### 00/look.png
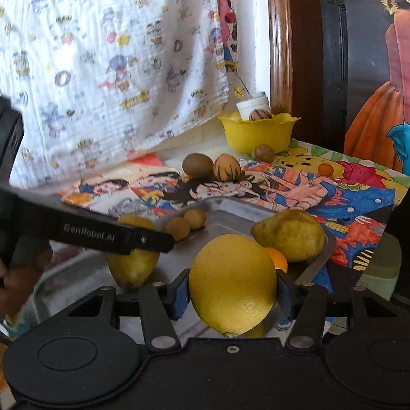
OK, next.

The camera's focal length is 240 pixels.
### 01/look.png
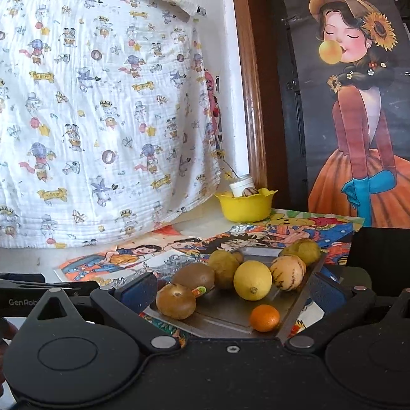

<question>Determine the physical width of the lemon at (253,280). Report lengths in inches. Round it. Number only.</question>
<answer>2</answer>
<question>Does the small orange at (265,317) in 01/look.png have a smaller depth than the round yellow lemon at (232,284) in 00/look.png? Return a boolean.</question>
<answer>False</answer>
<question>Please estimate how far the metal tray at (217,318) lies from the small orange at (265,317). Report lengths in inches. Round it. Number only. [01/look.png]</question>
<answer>3</answer>
